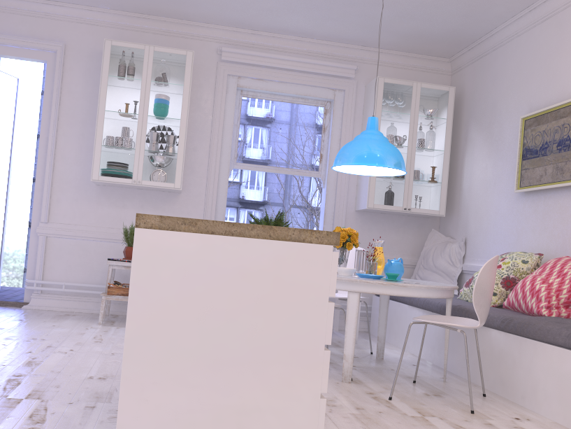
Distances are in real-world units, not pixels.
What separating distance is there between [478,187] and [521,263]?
1444 millimetres

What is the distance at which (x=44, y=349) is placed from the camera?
3.91 meters

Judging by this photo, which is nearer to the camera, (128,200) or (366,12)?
(366,12)

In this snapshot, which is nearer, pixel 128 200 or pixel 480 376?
pixel 480 376

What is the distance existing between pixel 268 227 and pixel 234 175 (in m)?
7.70

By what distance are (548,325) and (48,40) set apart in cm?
507

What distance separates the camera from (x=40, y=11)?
5.97 meters

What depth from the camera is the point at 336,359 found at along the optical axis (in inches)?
178

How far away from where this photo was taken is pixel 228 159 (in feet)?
20.6

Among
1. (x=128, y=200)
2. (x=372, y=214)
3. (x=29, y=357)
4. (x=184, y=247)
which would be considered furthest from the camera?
(x=372, y=214)

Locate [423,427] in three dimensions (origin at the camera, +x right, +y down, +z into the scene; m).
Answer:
(0.64, 0.99, 2.87)

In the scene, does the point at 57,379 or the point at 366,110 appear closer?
the point at 57,379

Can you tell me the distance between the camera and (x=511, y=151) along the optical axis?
536 cm

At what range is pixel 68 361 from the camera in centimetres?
362

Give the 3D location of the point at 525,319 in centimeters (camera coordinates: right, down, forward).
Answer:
(140, 61, 363)

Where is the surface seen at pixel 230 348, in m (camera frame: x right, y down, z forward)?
(-0.17, 0.42, 1.94)

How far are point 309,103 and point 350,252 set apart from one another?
2.07 m

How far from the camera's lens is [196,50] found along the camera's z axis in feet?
20.5

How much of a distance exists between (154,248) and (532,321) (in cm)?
250

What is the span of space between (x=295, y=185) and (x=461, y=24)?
4534mm

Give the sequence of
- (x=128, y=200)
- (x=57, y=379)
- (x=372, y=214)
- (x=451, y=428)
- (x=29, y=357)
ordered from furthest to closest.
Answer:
(x=372, y=214) → (x=128, y=200) → (x=29, y=357) → (x=57, y=379) → (x=451, y=428)

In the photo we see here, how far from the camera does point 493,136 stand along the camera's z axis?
570 centimetres

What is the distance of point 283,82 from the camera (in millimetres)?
6417
